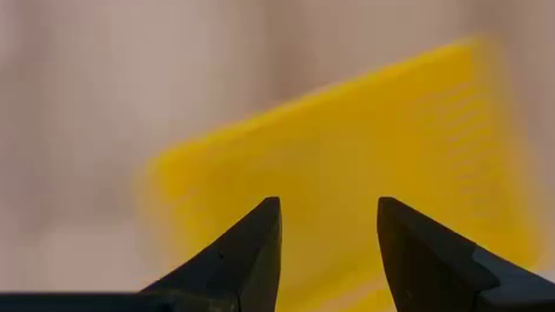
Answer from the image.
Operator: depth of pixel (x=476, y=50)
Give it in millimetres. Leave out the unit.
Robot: 229
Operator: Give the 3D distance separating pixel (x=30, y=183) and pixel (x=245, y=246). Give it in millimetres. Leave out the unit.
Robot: 153
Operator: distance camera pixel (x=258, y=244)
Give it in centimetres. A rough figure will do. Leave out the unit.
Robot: 8
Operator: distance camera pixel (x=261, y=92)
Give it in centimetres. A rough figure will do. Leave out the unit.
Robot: 20
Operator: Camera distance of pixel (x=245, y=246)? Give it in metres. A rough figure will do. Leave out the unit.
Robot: 0.07
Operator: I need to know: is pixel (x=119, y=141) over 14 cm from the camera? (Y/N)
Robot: Y
